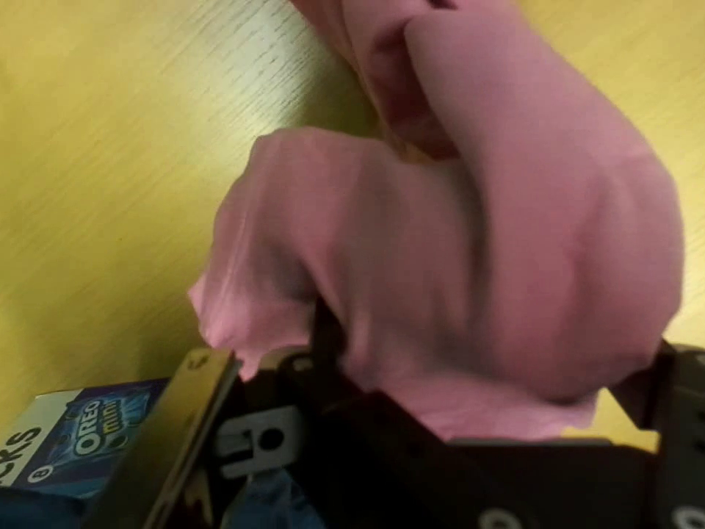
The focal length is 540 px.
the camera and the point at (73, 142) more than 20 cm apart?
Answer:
Yep
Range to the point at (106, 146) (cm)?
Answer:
Roughly 37.0 cm
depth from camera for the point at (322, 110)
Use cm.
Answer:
Roughly 36.7 cm
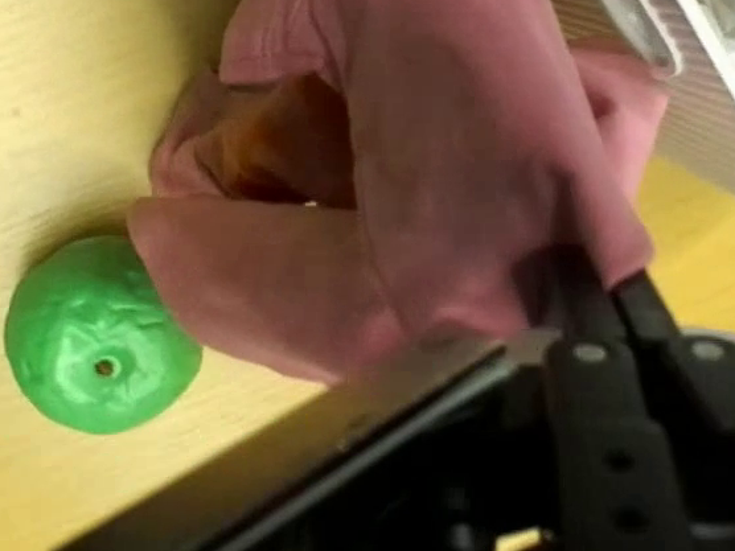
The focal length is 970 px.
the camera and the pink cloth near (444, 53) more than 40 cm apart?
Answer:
Nope
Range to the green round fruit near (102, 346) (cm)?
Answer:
Roughly 37.3 cm
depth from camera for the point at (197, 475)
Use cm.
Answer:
Roughly 10.5 cm
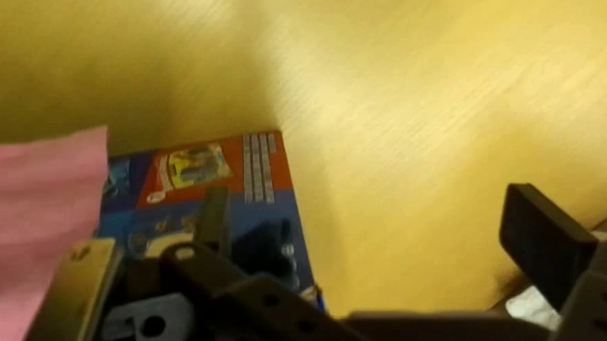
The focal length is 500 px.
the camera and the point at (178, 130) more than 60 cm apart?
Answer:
Nope
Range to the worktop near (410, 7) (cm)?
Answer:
Roughly 41.9 cm
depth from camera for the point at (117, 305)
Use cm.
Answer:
Roughly 10.6 cm
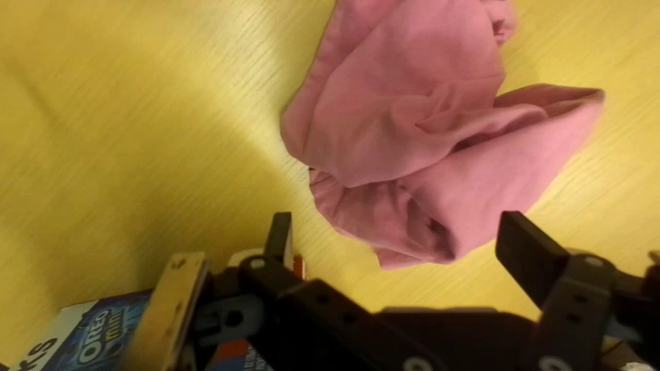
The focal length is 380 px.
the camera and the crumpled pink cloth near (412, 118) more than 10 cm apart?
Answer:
Yep
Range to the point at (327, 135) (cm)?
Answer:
Roughly 23.5 cm
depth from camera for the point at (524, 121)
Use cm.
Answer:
Roughly 20.6 cm
